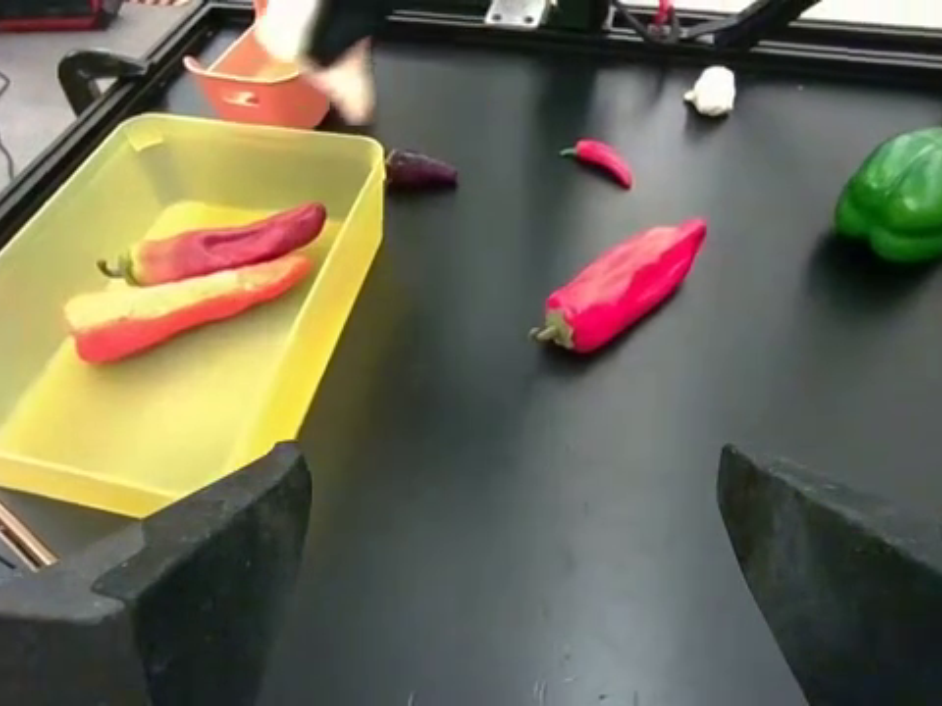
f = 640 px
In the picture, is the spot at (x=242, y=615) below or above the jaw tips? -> below
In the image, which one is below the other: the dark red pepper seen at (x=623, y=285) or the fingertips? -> the fingertips
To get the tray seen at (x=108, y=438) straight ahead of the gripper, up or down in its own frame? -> down
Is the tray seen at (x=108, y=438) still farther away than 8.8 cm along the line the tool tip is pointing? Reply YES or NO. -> YES
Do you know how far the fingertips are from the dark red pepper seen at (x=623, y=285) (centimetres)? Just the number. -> 28.2
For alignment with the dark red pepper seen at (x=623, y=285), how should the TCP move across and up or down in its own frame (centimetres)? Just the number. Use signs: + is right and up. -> (8.4, -3.1)
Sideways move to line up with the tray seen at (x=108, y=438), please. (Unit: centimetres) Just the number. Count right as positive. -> -20.7
